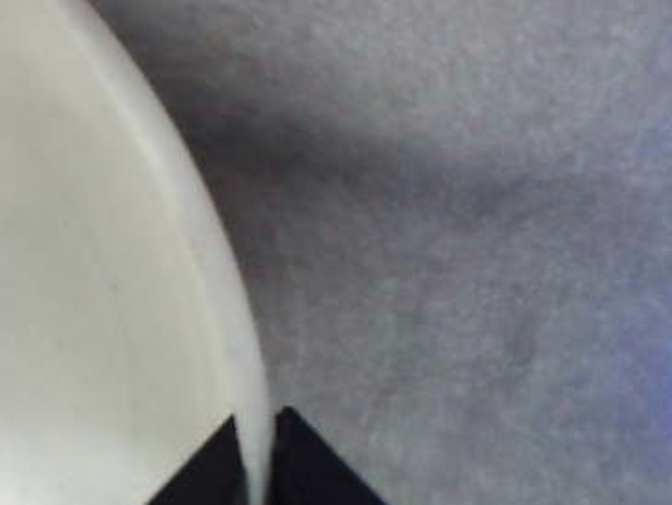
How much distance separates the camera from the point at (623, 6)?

Roughly 20.7 cm.

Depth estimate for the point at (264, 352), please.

Roughly 23.2 cm.

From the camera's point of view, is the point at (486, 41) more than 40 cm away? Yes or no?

No.

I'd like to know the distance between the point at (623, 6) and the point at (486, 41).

Roughly 3.2 cm.

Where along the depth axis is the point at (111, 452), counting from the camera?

Roughly 16.0 cm.

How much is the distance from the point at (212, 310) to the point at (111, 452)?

Roughly 5.8 cm.

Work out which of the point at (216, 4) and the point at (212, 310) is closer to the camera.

The point at (212, 310).

